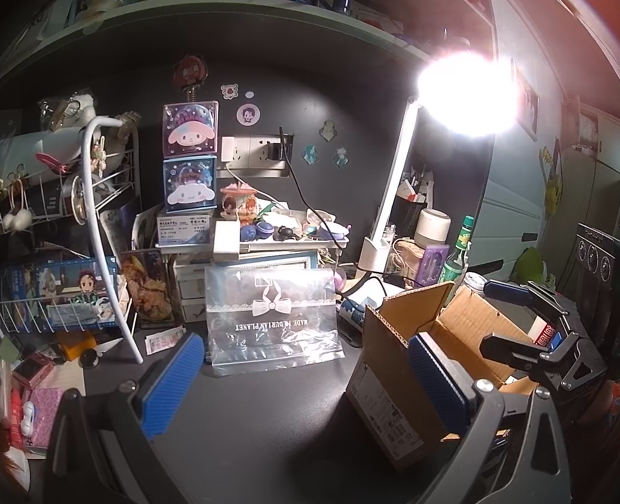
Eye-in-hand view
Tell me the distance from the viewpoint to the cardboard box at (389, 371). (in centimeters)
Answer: roughly 21.9 cm
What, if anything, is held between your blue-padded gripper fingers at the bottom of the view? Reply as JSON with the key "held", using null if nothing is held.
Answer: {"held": null}
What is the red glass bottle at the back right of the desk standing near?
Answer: The bottle is green, not red; it stands near the open cardboard box.
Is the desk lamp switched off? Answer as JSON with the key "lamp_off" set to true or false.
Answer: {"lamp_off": false}
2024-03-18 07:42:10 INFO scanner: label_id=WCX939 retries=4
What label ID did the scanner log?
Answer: WCX939
